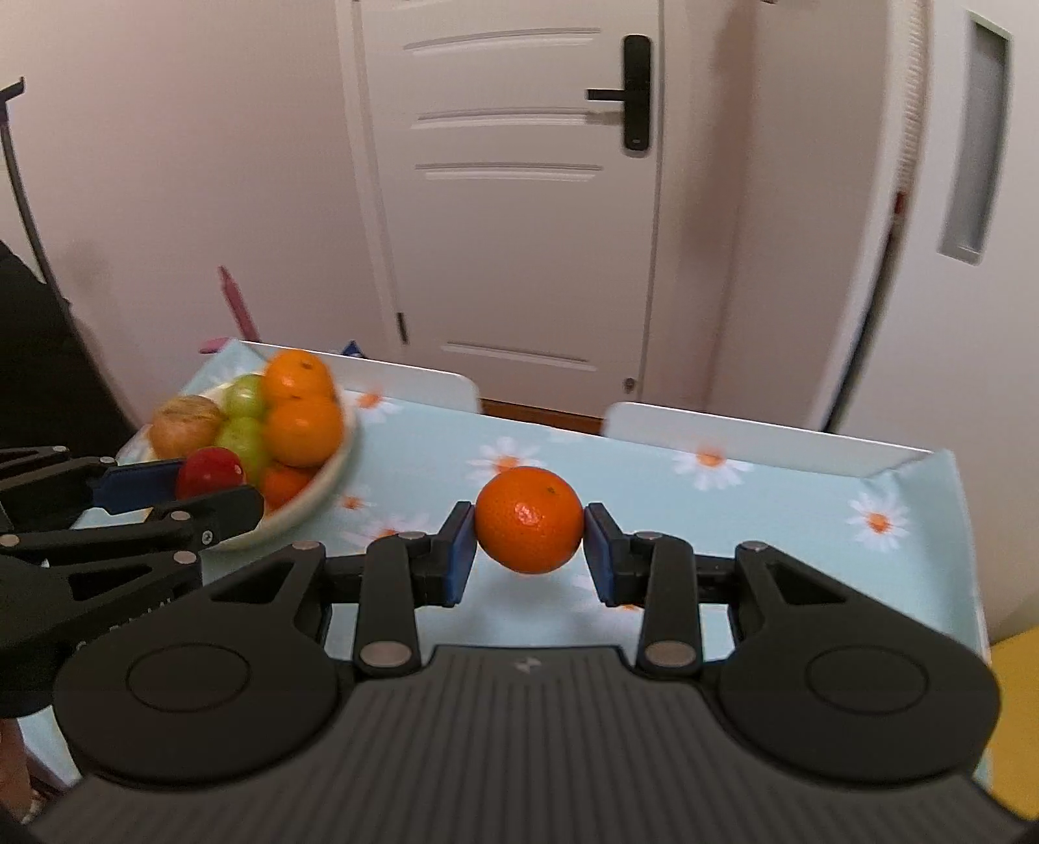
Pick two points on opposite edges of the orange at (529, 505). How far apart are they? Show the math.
Real size ≈ 3.1 cm
Edge pixels: (529, 467), (529, 573)
Size in pixels = 573 - 467 = 106 px
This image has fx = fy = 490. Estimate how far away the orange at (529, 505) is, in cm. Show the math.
Depth = focal length * real size / size in pixels = 490 * 3.1 / 106 = 14.3 cm
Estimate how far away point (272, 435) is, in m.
0.296
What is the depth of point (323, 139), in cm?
104.3
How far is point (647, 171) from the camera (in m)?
1.005
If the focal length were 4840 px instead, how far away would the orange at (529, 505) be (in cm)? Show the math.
Depth = focal length * real size / size in pixels = 4840 * 3.1 / 106 = 141.5 cm
